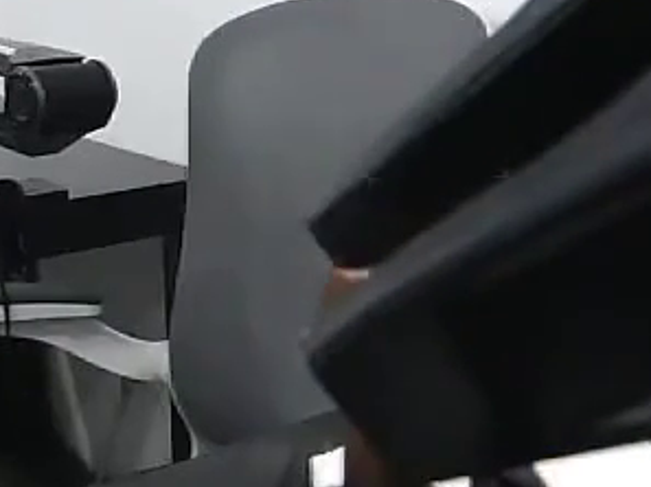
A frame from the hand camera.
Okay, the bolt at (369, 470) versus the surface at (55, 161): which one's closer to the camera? the bolt at (369, 470)
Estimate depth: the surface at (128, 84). about 5.2 ft
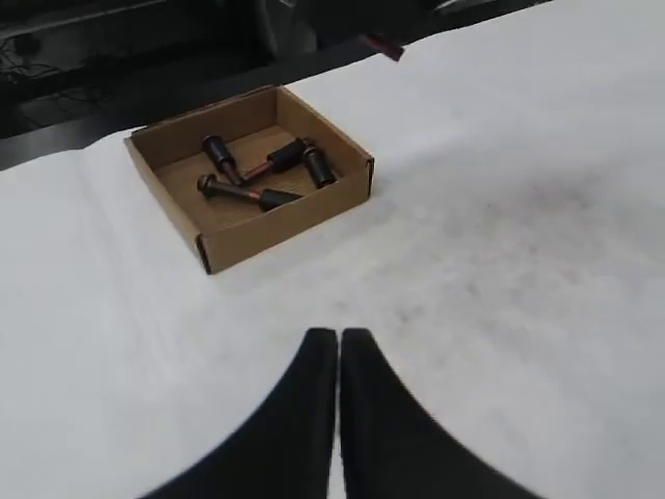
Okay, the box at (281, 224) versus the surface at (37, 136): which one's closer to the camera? the box at (281, 224)
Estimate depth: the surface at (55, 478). about 0.9 ft
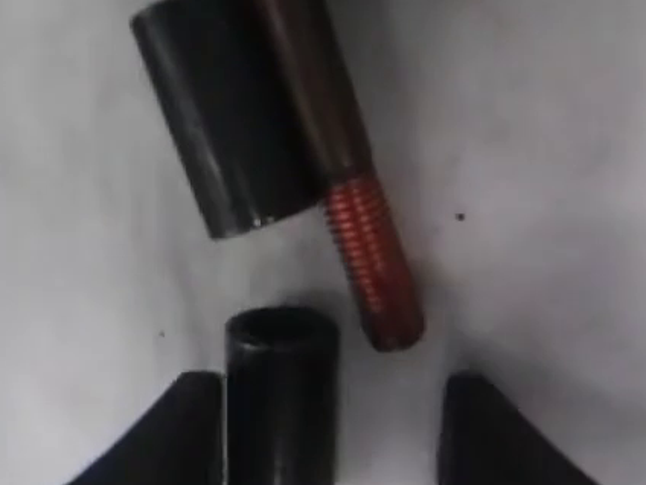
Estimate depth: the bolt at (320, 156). about 0.3 ft
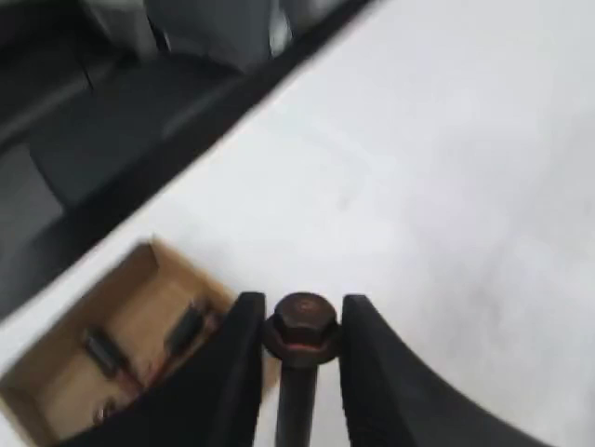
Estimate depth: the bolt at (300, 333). about 0.3 ft
